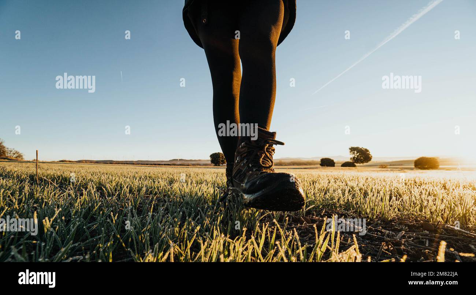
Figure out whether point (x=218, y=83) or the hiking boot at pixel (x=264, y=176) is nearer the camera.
The hiking boot at pixel (x=264, y=176).
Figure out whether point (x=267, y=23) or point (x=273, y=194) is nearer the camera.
Point (x=273, y=194).
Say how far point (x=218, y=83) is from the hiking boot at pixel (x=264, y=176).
Roughly 36 cm.
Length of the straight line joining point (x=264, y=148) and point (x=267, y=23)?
Roughly 28 cm.
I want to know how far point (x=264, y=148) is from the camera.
Roughly 56 cm.
